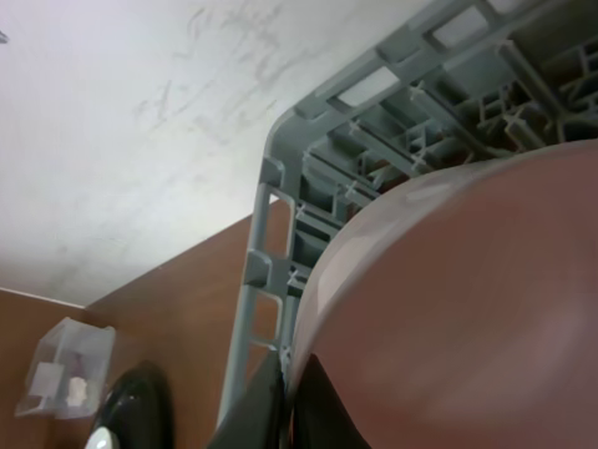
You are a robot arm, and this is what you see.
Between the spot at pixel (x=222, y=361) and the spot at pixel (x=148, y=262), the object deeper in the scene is the spot at pixel (x=148, y=262).
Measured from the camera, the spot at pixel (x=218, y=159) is 18.2 inches away.
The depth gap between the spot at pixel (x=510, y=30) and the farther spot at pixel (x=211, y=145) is 7.0 inches.
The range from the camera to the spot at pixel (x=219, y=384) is 19.3 inches.
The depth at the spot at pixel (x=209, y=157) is 18.2 inches.
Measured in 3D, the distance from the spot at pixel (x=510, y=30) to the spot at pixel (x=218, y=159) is 12.1 inches.
